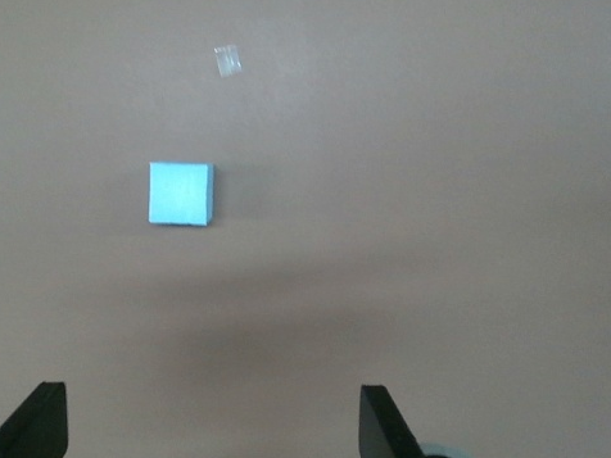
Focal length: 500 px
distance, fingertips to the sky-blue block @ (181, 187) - 361 millimetres.
